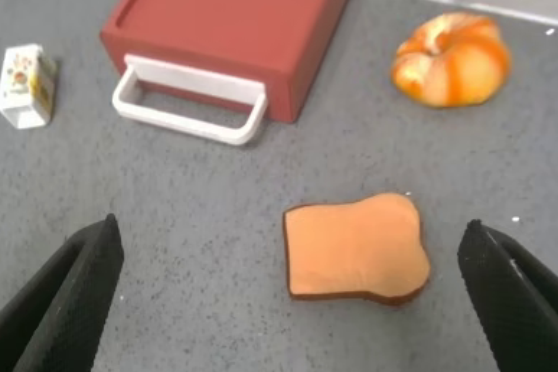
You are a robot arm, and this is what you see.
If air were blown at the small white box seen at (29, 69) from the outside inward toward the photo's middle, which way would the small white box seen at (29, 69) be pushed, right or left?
Right.
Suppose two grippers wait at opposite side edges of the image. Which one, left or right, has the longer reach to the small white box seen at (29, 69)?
Right.
